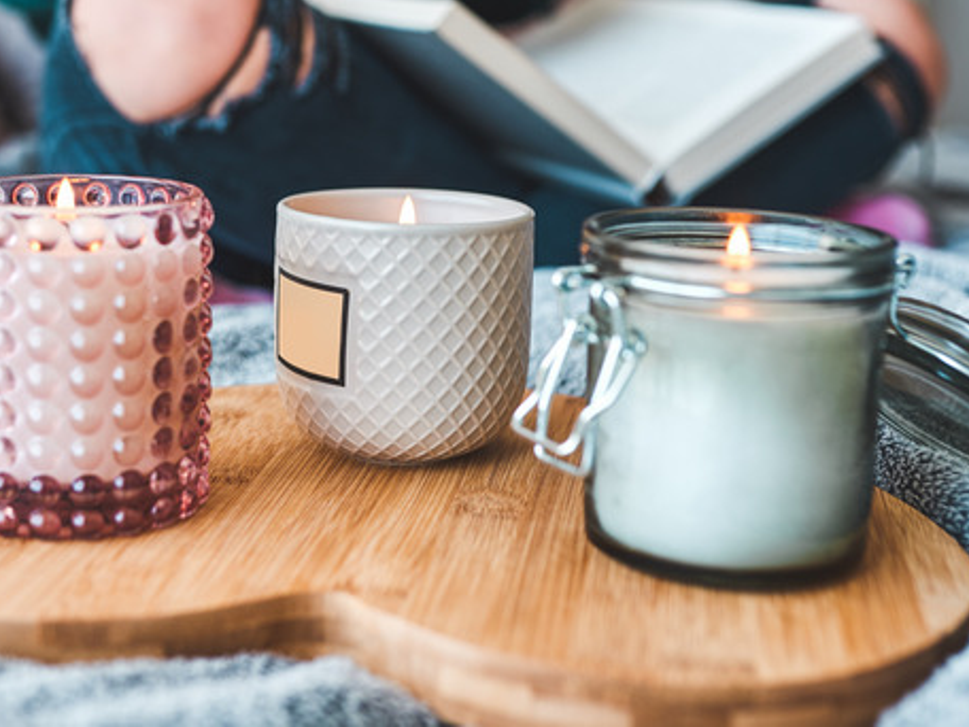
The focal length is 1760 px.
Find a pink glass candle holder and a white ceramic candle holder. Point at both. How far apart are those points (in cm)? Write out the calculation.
Pink glass candle holder: at (73, 356), depth ≈ 50.3 cm
White ceramic candle holder: at (402, 319), depth ≈ 53.7 cm
Offset in the image plane ≈ 9.5 cm
Depth offset = 53.7 − 50.3 = 3.4 cm
Straight-line distance = √(offset in the image plane² + depth offset²) = √(9.5² + 3.4²) = 10.1 cm
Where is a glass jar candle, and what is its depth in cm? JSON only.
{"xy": [725, 387], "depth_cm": 47.2}
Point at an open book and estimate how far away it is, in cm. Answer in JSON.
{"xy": [617, 77], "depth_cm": 92.2}
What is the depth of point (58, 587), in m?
0.485
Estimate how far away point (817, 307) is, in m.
0.473
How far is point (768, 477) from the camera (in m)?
0.475
